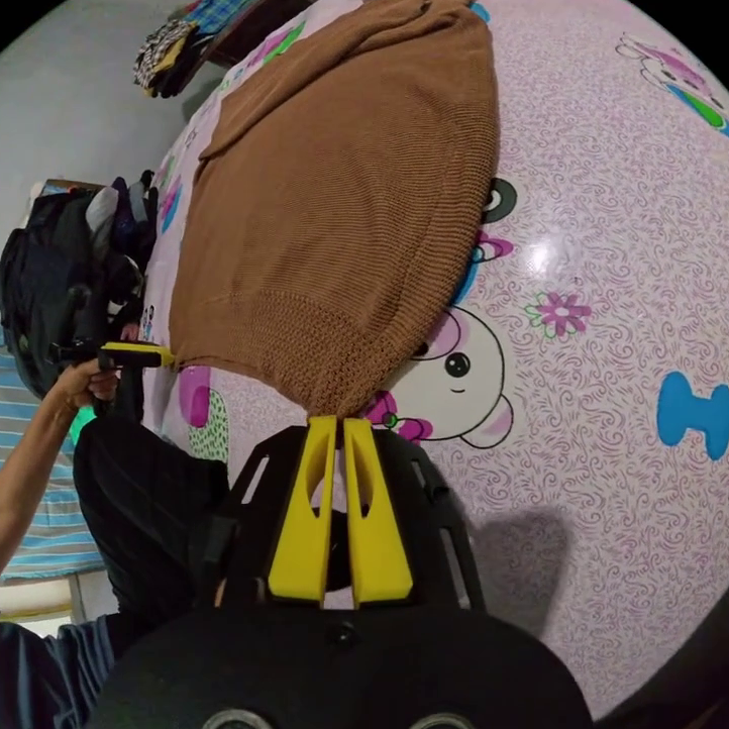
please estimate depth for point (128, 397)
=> Close to 66.6cm.
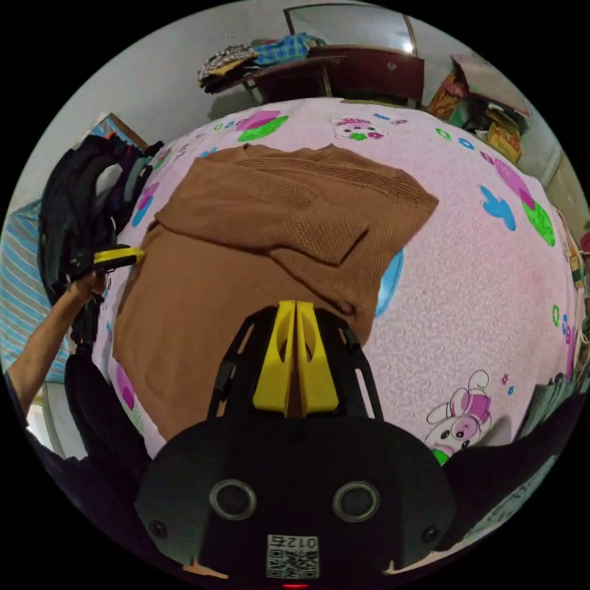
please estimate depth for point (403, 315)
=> Close to 18.6cm.
